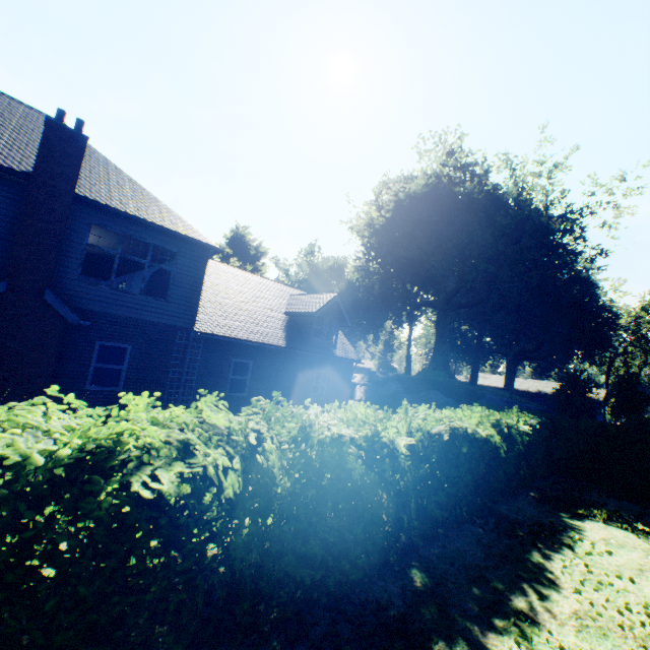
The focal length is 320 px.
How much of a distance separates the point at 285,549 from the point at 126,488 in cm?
226

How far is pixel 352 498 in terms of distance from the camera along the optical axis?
5242 mm

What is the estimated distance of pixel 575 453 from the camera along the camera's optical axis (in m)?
13.5

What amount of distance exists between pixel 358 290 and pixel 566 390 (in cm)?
4368

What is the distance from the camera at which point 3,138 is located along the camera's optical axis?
9977 millimetres

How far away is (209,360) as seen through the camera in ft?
44.1

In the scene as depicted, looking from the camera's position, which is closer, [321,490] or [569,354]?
[321,490]

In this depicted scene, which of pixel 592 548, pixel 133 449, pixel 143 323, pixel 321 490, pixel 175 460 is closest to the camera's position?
pixel 133 449

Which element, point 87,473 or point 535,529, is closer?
point 87,473

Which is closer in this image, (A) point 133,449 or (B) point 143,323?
(A) point 133,449

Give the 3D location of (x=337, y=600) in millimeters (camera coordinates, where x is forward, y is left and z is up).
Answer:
(4289, -168, -3639)

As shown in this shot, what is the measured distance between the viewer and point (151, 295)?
1912 centimetres

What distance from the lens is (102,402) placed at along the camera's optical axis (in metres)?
10.8

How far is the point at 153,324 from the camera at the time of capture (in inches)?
469

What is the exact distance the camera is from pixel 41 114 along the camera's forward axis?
43.4 ft

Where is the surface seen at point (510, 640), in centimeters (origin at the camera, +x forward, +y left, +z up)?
(415, -237, -403)

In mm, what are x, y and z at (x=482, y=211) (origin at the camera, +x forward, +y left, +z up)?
(36938, -17949, 12870)

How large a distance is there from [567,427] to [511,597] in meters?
11.5

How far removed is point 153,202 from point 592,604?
54.0ft

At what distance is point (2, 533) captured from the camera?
2.32 metres

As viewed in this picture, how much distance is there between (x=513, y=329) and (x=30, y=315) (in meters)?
53.9

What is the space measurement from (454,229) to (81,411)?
117 ft

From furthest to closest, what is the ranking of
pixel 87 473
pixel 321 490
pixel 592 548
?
pixel 592 548 > pixel 321 490 > pixel 87 473
